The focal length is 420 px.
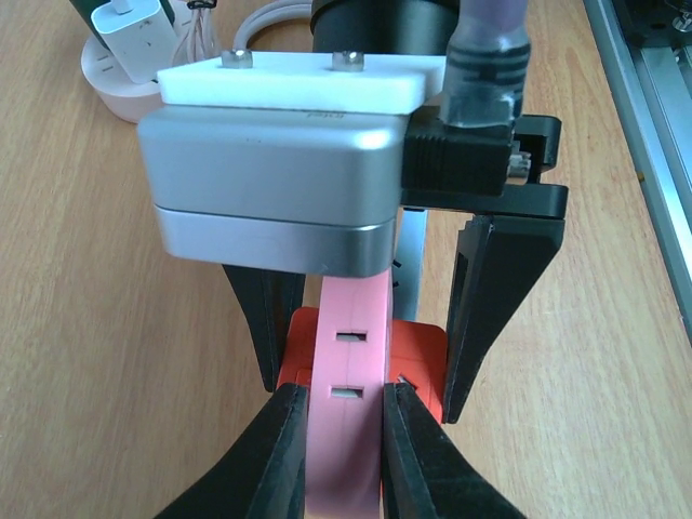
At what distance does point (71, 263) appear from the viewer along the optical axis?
275mm

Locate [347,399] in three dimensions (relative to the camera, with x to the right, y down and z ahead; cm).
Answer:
(0.1, 3.2, 9.4)

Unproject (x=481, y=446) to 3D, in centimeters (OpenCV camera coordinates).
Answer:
(7.2, 9.8, 21.7)

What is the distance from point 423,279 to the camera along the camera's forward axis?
0.835ft

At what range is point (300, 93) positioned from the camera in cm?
6.3

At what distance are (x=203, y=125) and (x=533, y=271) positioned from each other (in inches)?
3.73

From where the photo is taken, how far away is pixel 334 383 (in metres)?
0.10

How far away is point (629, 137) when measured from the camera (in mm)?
288

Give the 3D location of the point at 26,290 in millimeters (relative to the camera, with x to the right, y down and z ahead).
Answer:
(-203, 22, 269)

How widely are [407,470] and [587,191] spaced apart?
26.6 centimetres

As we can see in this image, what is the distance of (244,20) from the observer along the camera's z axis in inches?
14.08

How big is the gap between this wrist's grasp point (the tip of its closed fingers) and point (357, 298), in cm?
2.6

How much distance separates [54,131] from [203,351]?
22.0 cm

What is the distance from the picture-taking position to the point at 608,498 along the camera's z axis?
20.4cm

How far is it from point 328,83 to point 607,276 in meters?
0.25

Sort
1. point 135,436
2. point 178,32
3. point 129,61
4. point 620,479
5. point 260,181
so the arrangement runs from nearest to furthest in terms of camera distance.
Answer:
point 260,181, point 620,479, point 135,436, point 129,61, point 178,32

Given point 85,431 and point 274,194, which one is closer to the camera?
point 274,194

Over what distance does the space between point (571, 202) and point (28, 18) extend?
18.74 inches

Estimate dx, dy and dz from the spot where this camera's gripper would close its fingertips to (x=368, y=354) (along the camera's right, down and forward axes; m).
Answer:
(0.005, -0.011, 0.004)

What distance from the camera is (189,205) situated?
0.07 meters

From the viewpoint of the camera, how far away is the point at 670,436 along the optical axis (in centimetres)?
21.2

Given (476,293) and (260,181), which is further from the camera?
(476,293)

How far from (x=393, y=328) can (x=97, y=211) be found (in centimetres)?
23.7

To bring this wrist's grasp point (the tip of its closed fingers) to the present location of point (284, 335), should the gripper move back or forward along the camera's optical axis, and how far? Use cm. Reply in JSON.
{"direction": "forward", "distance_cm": 6.3}

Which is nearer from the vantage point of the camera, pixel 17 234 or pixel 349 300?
pixel 349 300

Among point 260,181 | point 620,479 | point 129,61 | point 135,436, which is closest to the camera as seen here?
point 260,181

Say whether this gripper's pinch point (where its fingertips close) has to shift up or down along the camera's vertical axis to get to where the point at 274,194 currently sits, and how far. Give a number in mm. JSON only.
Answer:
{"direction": "up", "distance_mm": 43}
